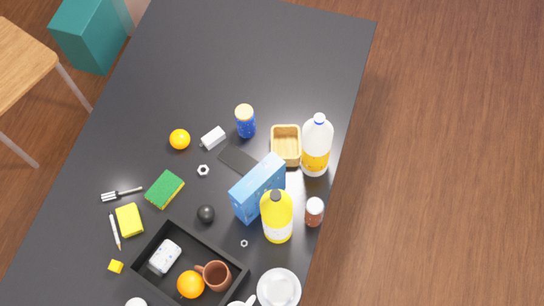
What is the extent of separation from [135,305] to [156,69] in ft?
2.75

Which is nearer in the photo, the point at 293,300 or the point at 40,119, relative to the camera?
the point at 293,300

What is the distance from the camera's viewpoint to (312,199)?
138.5 centimetres

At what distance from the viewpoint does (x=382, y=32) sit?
104.95 inches

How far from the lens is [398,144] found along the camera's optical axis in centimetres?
237.4

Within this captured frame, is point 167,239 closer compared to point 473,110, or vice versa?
point 167,239

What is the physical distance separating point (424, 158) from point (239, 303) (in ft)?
4.45

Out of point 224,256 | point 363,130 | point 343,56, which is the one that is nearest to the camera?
point 224,256

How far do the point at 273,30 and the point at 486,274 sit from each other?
1.38m

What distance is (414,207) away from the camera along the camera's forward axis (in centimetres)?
223.4

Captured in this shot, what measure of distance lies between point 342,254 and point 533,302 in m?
0.82

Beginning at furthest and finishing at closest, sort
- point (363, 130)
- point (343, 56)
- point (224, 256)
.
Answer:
point (363, 130) → point (343, 56) → point (224, 256)

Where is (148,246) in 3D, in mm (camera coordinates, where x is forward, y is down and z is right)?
(1415, 273, -362)

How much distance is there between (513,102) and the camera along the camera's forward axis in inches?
96.54

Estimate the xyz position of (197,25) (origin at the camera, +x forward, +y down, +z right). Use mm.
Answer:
(1836, -486, -285)

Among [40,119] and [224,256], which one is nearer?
[224,256]

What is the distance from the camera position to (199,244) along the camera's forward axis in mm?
1473

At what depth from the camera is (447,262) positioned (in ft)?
6.97

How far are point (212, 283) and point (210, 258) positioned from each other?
75 mm

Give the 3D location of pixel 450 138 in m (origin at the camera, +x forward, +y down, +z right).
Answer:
(2.379, -0.073, 0.877)

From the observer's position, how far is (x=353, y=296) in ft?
6.81

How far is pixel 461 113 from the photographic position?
2.44m

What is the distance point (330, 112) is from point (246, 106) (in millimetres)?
312
